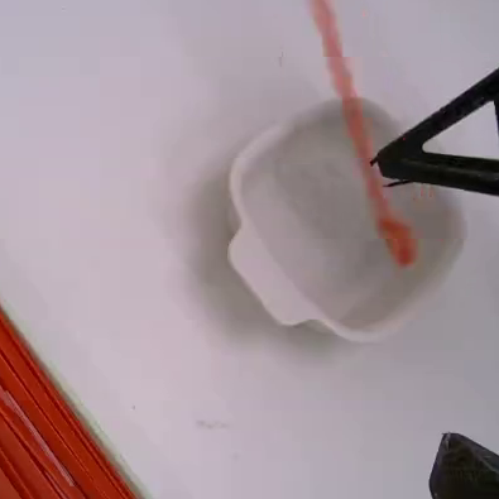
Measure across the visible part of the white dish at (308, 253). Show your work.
True span ≈ 15.0 cm
Edges: (239, 155), (419, 303)
Apparent span = sqrt((419 - 239)^2 + (303 - 155)^2) = 233 px
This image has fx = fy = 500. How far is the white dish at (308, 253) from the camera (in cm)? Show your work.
Distance = focal length * true span / apparent span = 500 * 15.0 / 233 = 32.2 cm
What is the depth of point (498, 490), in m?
0.075
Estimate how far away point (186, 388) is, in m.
0.269
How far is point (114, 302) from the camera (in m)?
0.271
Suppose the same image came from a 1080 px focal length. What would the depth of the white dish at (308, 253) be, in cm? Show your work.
Distance = focal length * true span / apparent span = 1080 * 15.0 / 233 = 69.5 cm
